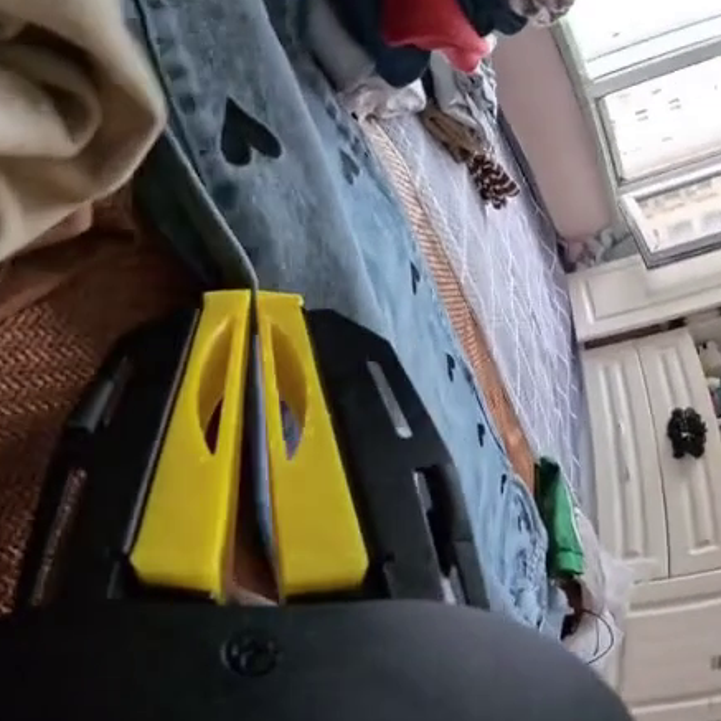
the spot at pixel (540, 193) camera depth = 4.27 m
the spot at pixel (342, 141) z-depth = 0.80 m
measured depth of the spot at pixel (376, 91) = 0.88 m
3D distance between the spot at pixel (355, 104) and the spot at pixel (631, 433) = 3.39 m
the spot at pixel (593, 139) camera distance = 3.65 m
measured depth of the spot at pixel (596, 441) = 3.41 m
